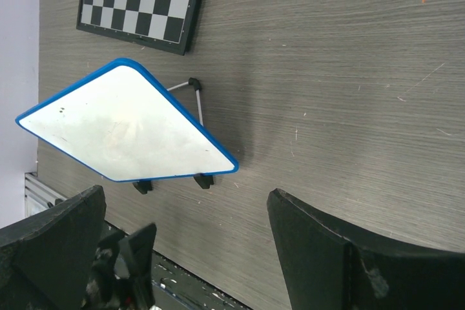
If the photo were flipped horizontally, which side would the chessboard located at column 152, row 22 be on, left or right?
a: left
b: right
b
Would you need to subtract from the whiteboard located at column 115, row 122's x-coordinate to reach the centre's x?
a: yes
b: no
b
